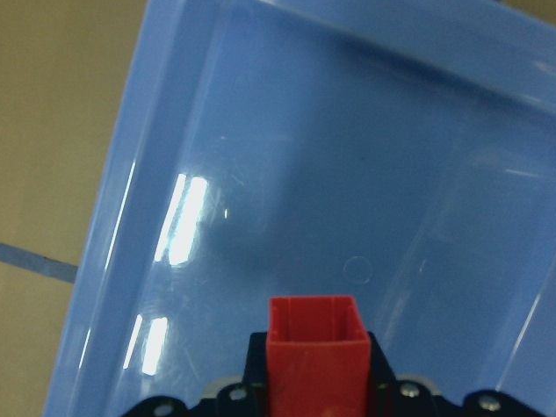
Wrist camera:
what depth is the spot at pixel [513, 79] at
(Unit: inches)
7.9
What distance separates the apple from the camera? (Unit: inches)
Not in this picture
For the log: distance between the red block at [313, 349] and the spot at pixel [350, 191]? (Unit: inches)
4.1
Find the distance between the spot at pixel [451, 167] and the camera. (Unit: inches)
8.5
